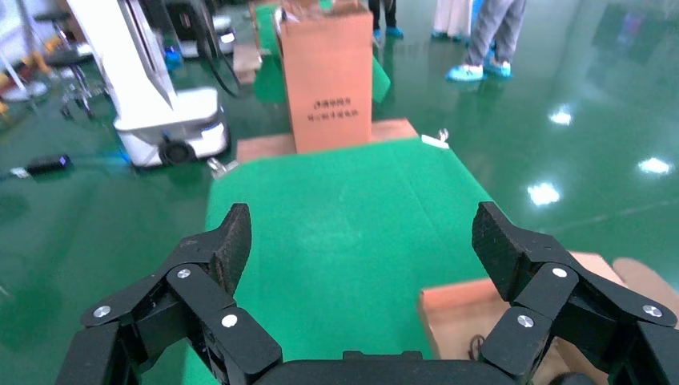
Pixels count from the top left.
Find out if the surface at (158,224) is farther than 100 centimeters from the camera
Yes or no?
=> Yes
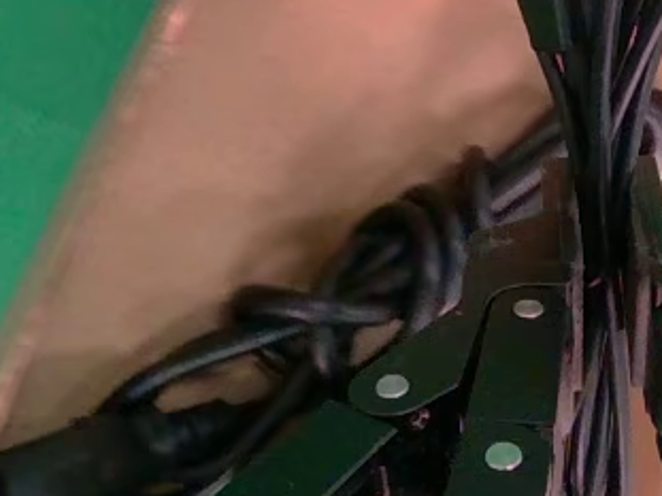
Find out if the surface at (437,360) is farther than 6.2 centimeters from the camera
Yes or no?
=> Yes
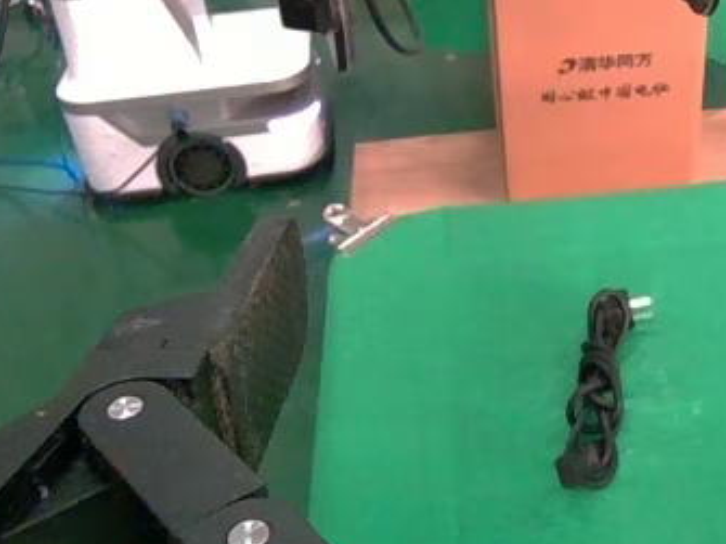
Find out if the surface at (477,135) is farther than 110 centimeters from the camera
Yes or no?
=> Yes
